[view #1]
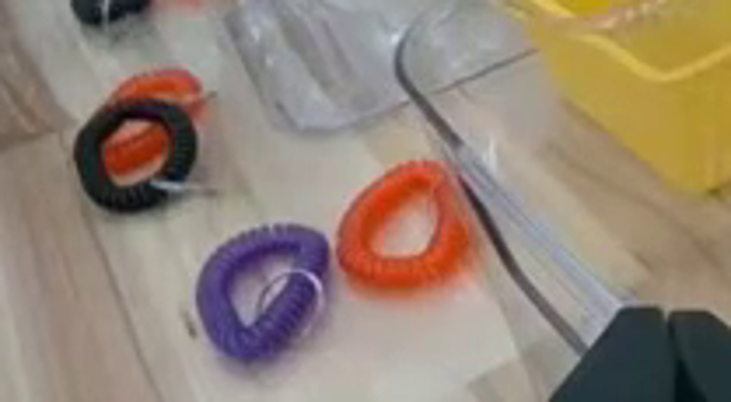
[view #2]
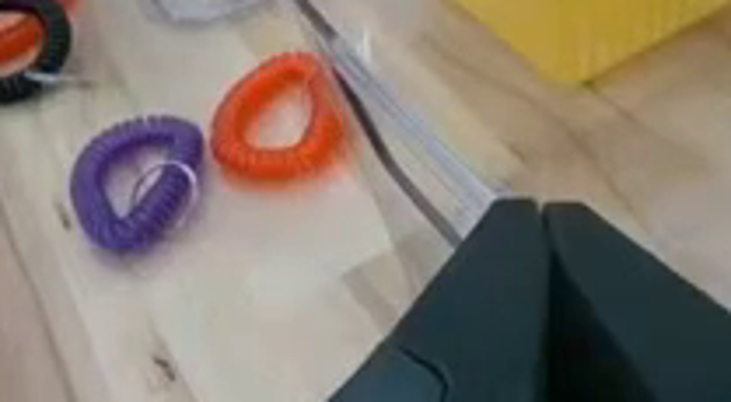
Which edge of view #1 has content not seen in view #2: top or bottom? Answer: top
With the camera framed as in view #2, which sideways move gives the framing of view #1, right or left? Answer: left
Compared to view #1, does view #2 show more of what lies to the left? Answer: no
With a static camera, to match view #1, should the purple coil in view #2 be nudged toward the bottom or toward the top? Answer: toward the bottom
